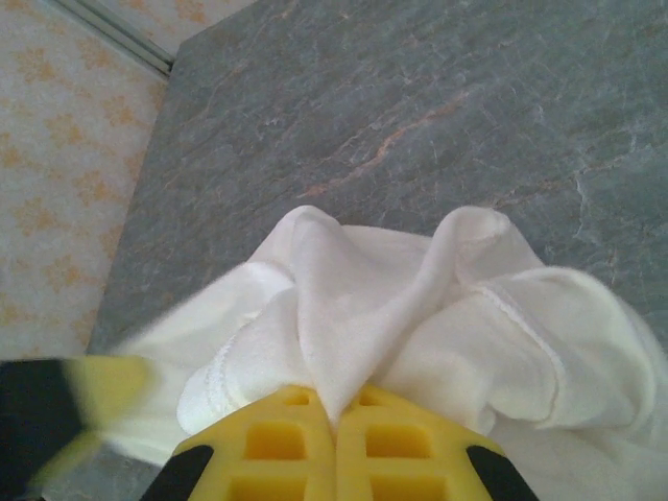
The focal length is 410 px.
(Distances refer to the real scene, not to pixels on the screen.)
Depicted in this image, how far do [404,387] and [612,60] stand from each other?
282 mm

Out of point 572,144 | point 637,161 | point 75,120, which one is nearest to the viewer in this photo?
point 637,161

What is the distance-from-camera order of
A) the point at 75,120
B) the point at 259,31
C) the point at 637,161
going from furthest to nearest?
the point at 75,120 > the point at 259,31 > the point at 637,161

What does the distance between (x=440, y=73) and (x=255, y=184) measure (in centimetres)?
22.3

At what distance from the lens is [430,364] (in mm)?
97

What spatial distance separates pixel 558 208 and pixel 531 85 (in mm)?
99

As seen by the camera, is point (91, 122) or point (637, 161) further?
point (91, 122)

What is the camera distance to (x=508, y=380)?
103 millimetres

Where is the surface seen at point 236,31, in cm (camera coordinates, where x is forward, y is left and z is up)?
(58.5, 14.7, 31.1)

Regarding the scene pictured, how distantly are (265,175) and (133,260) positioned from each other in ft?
0.855

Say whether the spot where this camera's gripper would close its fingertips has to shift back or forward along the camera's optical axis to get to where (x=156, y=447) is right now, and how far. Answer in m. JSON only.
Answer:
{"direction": "forward", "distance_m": 0.115}

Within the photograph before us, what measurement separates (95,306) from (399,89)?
58.9 centimetres

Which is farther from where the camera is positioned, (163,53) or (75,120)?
(163,53)

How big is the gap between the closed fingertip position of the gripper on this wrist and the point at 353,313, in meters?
0.021

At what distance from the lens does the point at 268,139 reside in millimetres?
462

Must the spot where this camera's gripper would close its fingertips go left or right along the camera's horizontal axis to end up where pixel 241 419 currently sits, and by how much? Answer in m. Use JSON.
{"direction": "left", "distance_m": 0.017}

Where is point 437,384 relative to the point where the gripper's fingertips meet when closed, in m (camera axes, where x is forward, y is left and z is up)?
(0.003, -0.023, 0.003)

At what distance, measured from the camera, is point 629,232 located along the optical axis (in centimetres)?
23.1

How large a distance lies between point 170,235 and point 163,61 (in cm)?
38.9

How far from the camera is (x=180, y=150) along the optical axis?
22.80 inches

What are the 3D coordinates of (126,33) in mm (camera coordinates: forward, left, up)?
(675, 353, 356)

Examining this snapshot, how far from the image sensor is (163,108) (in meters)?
0.655

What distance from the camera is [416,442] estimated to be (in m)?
0.071

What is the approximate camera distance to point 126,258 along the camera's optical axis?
58.0 centimetres

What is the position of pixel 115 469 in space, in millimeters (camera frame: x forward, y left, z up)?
(453, 250, -249)

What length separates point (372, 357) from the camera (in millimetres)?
90
